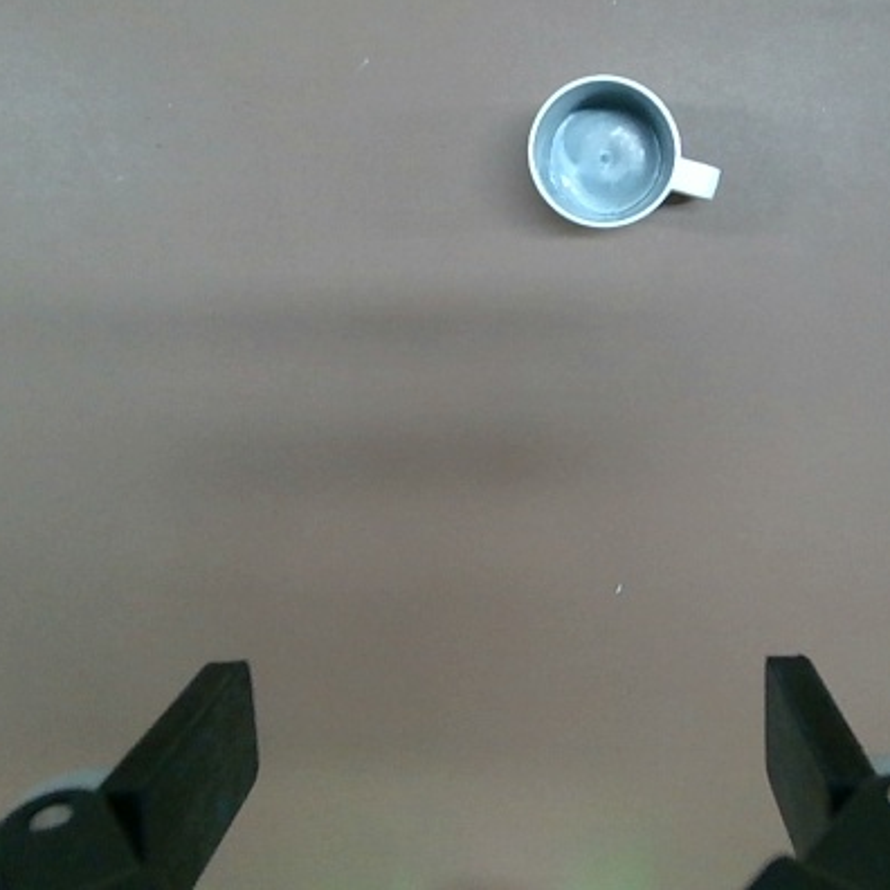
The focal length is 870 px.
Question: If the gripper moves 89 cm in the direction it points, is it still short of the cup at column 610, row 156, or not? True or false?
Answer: False

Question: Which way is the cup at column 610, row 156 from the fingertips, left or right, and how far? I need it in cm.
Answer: Close to 4.0 cm to the right.

